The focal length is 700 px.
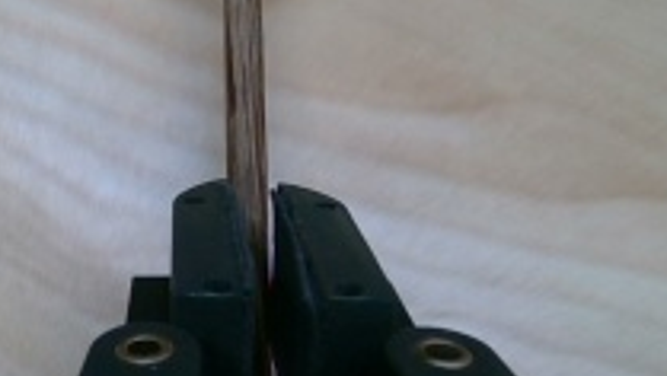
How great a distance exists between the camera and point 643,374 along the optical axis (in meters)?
0.14

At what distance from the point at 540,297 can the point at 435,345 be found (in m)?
0.07

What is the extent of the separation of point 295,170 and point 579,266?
0.187 ft

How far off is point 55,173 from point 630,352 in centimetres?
11.1

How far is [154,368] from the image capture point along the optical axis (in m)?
0.07

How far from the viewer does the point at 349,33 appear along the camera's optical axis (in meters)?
0.16

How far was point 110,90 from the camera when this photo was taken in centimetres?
13.6

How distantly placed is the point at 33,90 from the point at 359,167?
0.07 meters

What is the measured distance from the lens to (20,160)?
0.12 metres

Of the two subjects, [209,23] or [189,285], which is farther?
[209,23]

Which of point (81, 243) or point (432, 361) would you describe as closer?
point (432, 361)

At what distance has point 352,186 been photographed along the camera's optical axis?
140mm

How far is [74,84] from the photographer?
135 millimetres

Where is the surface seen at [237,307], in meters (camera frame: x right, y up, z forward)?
(-0.011, -0.013, 0.075)

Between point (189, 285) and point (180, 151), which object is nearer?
point (189, 285)

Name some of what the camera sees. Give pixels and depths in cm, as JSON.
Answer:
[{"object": "thin dark wooden stick", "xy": [240, 30], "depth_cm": 11.7}]

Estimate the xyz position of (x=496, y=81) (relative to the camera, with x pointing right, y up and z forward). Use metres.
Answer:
(0.034, 0.023, 0.161)

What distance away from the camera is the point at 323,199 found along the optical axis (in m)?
0.10
